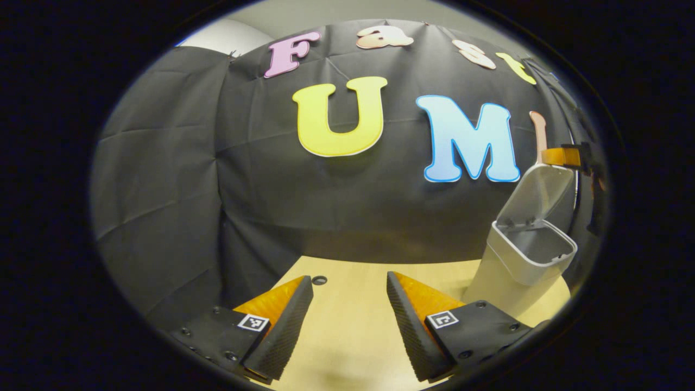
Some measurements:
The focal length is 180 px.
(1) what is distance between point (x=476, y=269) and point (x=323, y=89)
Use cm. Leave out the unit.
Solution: 101.3
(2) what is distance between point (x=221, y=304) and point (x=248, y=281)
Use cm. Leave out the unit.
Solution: 27.2
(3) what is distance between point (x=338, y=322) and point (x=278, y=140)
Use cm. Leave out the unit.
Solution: 74.1
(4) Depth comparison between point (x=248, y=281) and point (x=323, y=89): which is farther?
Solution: point (x=248, y=281)
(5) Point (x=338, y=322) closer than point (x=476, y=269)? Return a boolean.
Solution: true
